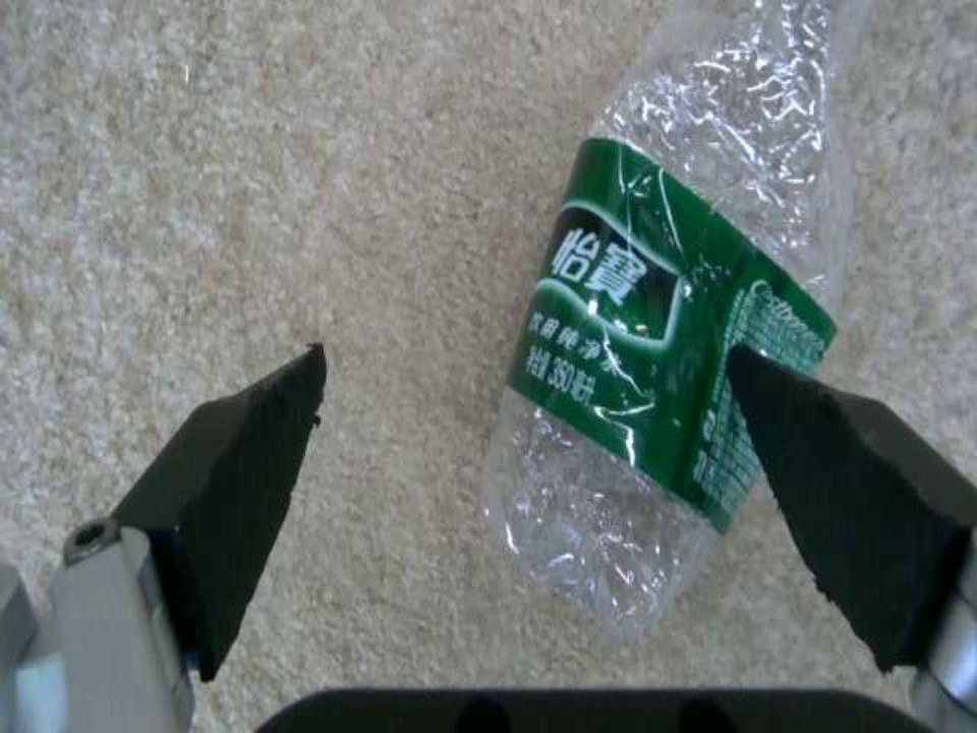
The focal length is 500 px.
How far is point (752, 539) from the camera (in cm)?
16.1
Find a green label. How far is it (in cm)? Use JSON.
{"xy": [652, 286], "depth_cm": 11.8}
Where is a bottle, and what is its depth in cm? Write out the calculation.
Pixel: (697, 245)
Opposite edges: (548, 252), (830, 342)
Apparent size = √((830 - 548)² + (342 - 252)²) = 296 px
True size ≈ 7.5 cm
Distance = focal length × true size / apparent size = 500 × 7.5 / 296 = 12.7 cm
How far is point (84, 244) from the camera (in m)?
0.184
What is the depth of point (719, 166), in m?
0.126
